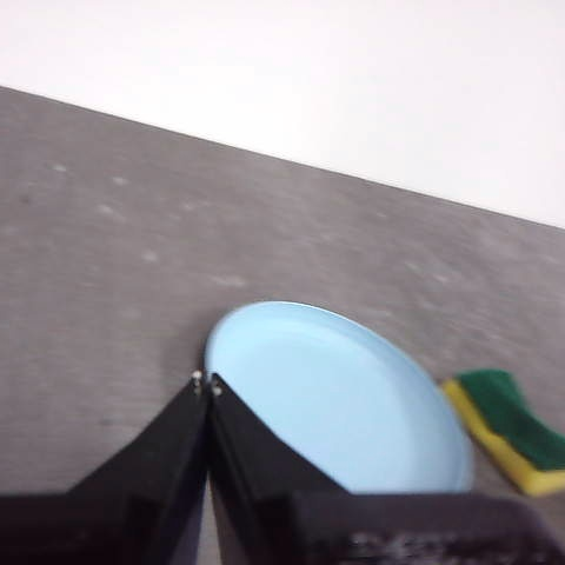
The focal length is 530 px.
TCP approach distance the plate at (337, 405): 24.6 cm
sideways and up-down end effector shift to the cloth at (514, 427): right 24.5 cm and down 18.8 cm
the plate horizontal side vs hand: right
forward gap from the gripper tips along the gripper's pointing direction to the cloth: 25.7 cm
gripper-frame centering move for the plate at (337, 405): right 9.9 cm and down 16.0 cm
